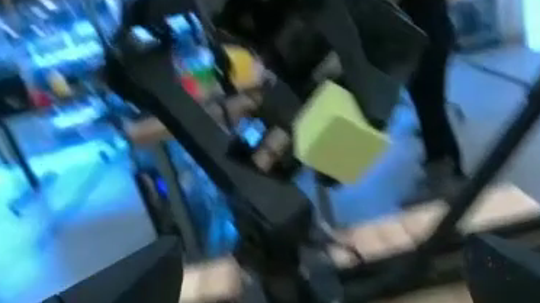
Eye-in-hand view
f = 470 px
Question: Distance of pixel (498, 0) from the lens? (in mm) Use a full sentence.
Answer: The range from the camera to pixel (498, 0) is 4601 millimetres.

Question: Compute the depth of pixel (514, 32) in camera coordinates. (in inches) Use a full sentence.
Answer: Pixel (514, 32) lies at roughly 184.6 inches from the camera.

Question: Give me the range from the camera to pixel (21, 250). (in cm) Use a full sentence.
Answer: From the lens, pixel (21, 250) is about 323.0 centimetres away.

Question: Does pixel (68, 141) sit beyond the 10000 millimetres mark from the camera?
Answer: no

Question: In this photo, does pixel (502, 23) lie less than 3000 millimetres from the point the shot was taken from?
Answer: no

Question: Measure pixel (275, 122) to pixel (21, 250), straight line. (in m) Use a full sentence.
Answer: Pixel (21, 250) lies at a distance from pixel (275, 122) of about 3.488 metres.

